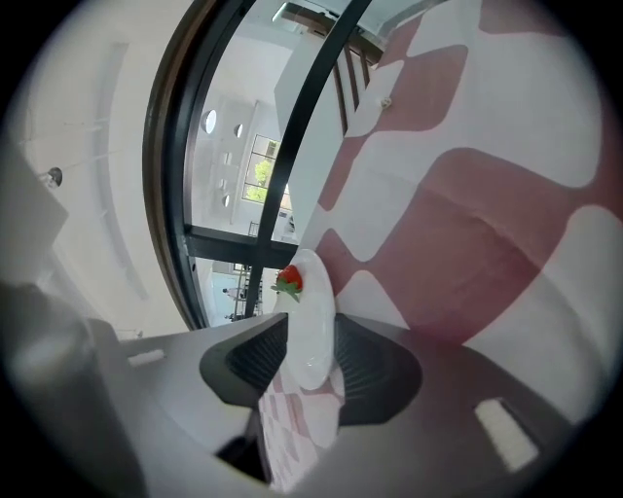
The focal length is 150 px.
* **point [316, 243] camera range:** 202 millimeters
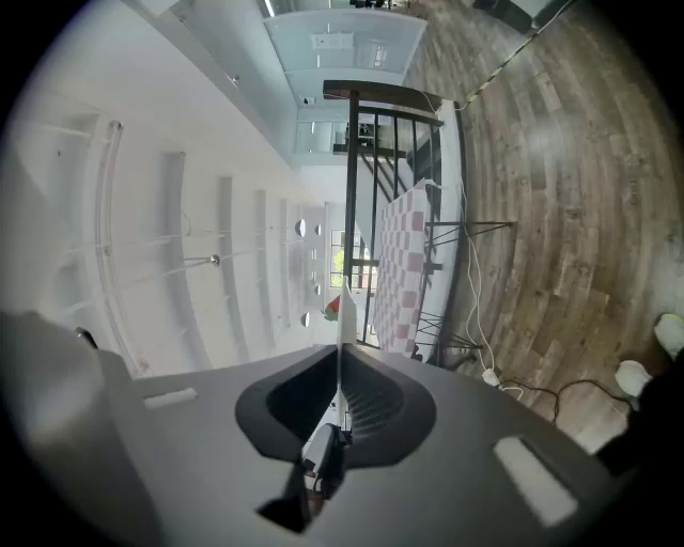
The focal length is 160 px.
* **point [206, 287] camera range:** 2977 millimeters
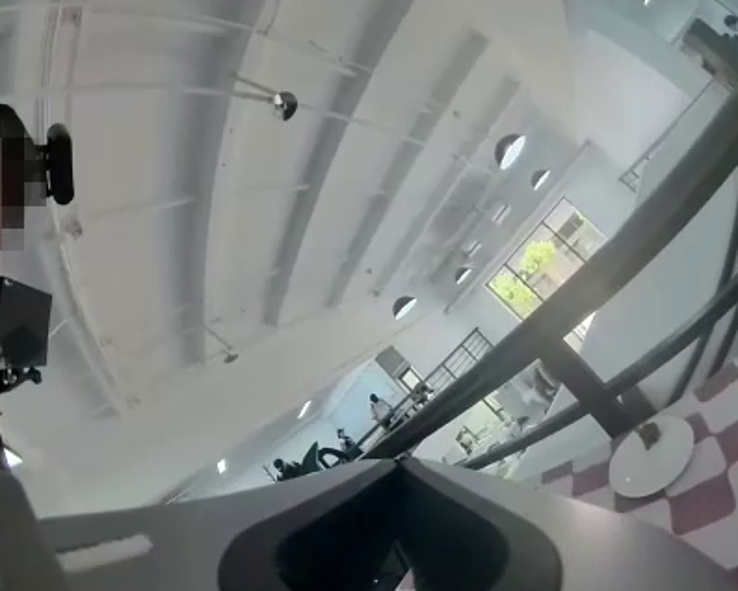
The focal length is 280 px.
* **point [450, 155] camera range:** 4976 millimeters
